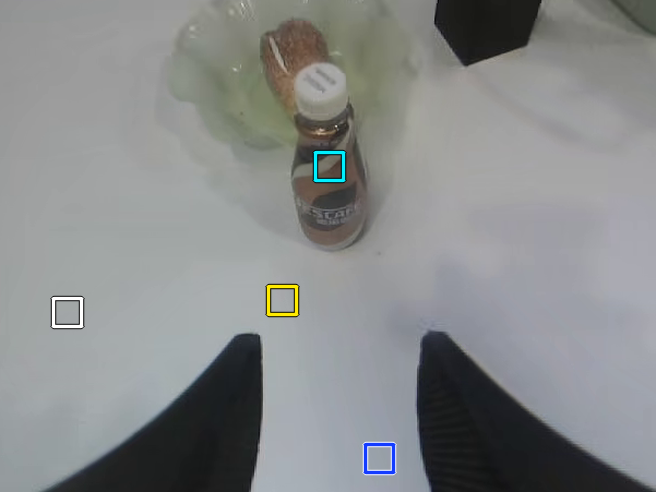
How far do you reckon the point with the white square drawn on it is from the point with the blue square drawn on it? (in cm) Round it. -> approx. 26 cm
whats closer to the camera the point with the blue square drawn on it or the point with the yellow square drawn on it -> the point with the blue square drawn on it
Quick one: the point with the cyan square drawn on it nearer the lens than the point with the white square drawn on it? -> yes
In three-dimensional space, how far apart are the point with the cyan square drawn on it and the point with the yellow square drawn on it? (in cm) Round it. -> approx. 13 cm
